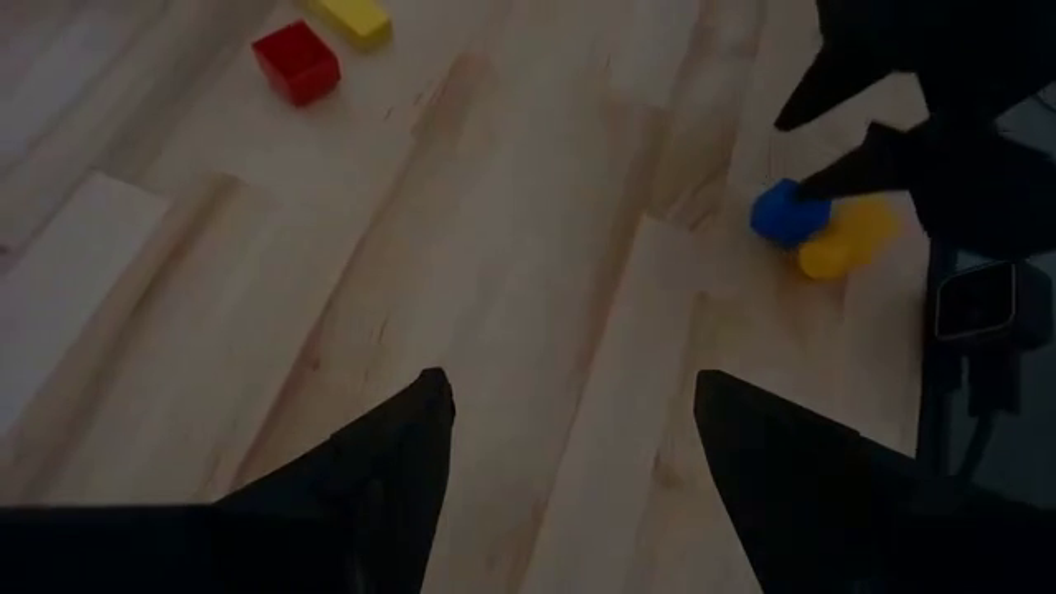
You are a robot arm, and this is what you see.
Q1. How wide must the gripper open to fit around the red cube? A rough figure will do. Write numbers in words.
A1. thirty-six millimetres

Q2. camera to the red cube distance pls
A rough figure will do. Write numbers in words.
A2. two hundred eighty-five millimetres

